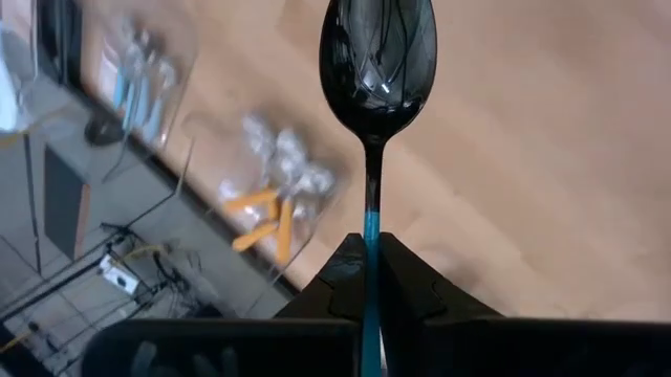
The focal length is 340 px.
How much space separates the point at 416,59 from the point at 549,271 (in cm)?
32.6

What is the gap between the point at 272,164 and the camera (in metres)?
0.440

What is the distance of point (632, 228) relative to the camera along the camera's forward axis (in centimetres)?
28.3

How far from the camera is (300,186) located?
1.416 ft

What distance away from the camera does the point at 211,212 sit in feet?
1.808

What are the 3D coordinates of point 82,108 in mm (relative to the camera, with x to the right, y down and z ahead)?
(-424, -138, 557)

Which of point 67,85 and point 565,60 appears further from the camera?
point 67,85

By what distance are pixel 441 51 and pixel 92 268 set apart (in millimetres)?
3282

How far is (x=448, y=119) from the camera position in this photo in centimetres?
31.3

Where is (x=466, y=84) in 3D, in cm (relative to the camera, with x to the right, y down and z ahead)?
(11.1, -9.3, 29.3)

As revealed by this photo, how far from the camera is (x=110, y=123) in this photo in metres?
0.551

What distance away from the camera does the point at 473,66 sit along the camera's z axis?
11.17 inches

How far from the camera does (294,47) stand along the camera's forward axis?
0.353 m

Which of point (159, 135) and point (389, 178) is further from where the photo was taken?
point (159, 135)

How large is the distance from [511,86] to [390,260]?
25.5cm

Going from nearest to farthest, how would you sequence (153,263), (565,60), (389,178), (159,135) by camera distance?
1. (565,60)
2. (389,178)
3. (159,135)
4. (153,263)

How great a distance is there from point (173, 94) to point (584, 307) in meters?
0.551

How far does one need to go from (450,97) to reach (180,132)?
1.261 feet

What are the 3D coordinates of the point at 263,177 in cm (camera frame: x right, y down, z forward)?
(-10.0, -1.9, 45.7)

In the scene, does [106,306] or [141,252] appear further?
[106,306]

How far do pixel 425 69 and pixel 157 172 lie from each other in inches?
22.34

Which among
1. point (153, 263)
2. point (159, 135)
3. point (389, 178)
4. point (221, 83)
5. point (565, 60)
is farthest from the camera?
point (153, 263)

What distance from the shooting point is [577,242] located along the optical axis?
0.308m
